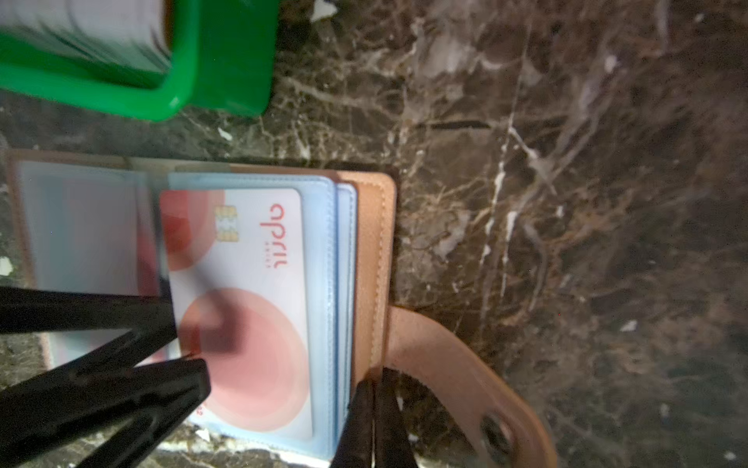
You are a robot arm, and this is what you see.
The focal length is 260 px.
Calculate the gripper-frame translation, excluding approach, that aligns the gripper with the tan card holder located at [373, 242]. Tell me briefly. 0.0 inches right and 2.0 inches up, then it's aligned.
my fingertips and the red-orange circle located at [250, 303]: how far apart? Tell me briefly. Close to 2.0 inches.
What is the projected distance from the fingertips to the tan card holder located at [373, 242] along the approach direction? Tell me briefly. The tan card holder located at [373, 242]: 0.4 inches.
